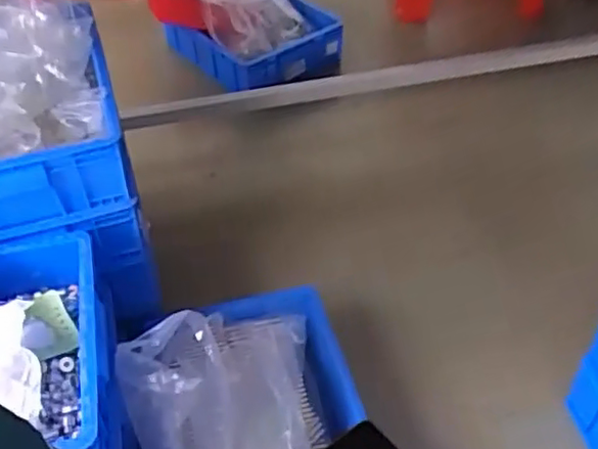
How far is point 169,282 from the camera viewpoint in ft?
4.798

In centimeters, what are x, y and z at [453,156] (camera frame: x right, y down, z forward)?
(32.6, -14.3, 143.6)

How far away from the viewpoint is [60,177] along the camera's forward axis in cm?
75.8

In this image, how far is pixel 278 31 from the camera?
4.949 ft

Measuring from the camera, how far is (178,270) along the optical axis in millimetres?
1454

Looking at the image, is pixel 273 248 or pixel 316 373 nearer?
pixel 316 373

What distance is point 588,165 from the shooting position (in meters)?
1.534

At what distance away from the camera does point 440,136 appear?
4.591ft

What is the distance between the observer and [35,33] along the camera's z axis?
849 millimetres

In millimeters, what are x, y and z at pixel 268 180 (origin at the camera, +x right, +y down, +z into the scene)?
(-65, -91, 1362)

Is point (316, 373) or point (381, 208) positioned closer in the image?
point (316, 373)

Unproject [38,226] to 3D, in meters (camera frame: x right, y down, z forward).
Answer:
(-0.325, 0.002, 0.798)

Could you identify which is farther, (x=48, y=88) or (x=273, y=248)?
(x=273, y=248)

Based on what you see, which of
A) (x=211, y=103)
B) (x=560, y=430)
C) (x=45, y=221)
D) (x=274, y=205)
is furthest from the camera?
(x=274, y=205)

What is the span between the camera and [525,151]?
58.88 inches

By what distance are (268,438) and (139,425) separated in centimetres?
15.7

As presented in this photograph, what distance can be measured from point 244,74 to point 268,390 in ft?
2.962

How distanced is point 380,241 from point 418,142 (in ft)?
0.776

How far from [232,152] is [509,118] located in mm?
595

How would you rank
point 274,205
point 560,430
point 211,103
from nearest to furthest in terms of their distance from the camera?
point 560,430, point 211,103, point 274,205

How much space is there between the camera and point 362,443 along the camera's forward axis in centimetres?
78.7

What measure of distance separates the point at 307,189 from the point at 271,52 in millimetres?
345

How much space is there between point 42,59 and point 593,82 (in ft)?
3.711
